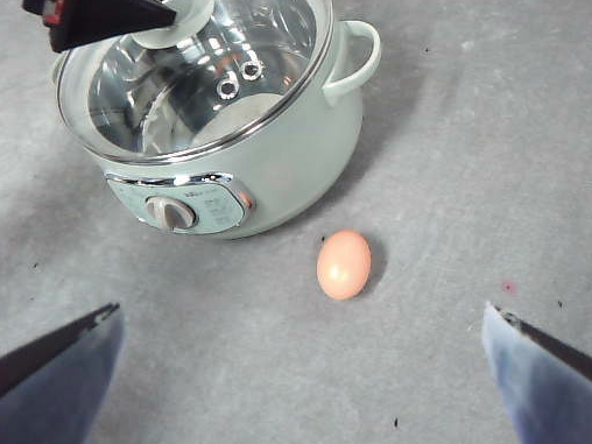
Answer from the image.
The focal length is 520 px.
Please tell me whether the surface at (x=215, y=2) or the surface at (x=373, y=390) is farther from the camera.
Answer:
the surface at (x=215, y=2)
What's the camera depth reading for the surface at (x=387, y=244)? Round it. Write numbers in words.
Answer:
forty-five centimetres
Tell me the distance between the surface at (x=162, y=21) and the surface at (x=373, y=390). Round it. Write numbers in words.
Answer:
thirty-one centimetres
